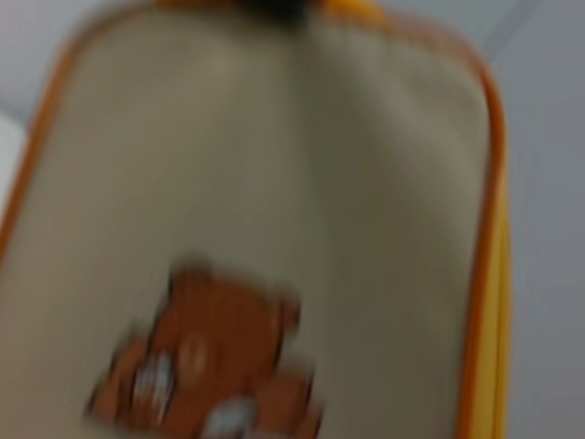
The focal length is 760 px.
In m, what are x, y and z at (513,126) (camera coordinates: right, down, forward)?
(0.168, -0.071, 0.574)

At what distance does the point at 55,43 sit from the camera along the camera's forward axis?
0.869 m

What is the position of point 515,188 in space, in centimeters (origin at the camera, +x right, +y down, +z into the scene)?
(16.3, -2.3, 55.6)

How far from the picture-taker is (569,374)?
0.492m

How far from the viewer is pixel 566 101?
55.7 centimetres

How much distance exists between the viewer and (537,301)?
51.9 centimetres

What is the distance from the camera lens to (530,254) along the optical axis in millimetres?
532

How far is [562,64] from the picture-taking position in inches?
22.38

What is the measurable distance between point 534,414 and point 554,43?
278 millimetres

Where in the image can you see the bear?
(209,374)

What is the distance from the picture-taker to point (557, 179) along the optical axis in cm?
54.0

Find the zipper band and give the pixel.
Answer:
[491,279]

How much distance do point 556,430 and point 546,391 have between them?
25mm

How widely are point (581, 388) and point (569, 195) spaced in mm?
132

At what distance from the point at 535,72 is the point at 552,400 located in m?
0.246

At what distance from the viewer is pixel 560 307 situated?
50.9cm
